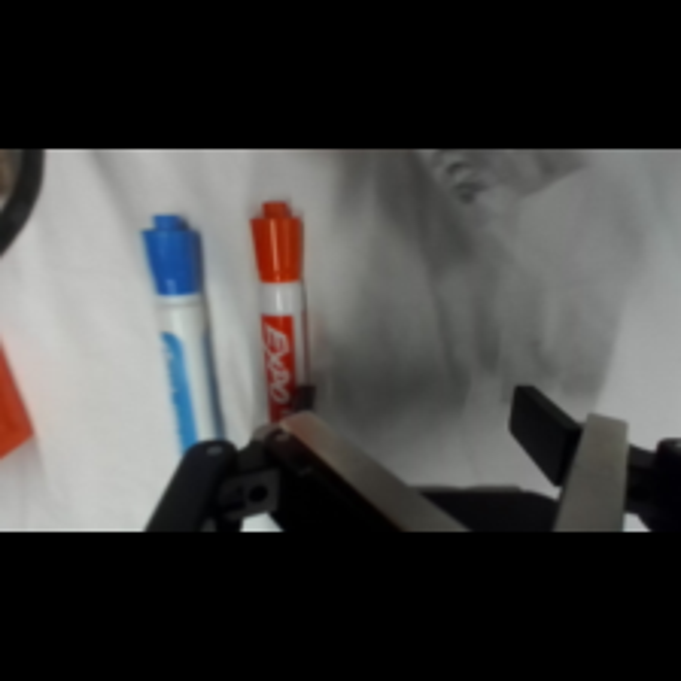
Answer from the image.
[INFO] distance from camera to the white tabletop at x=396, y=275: 15.1 cm
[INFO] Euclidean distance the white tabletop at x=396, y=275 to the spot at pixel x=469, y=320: 3.7 cm
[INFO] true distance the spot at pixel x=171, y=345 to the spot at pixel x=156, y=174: 6.5 cm
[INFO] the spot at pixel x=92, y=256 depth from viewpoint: 14.7 cm
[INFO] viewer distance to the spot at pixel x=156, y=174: 13.8 cm
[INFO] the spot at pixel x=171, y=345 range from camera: 15.1 cm
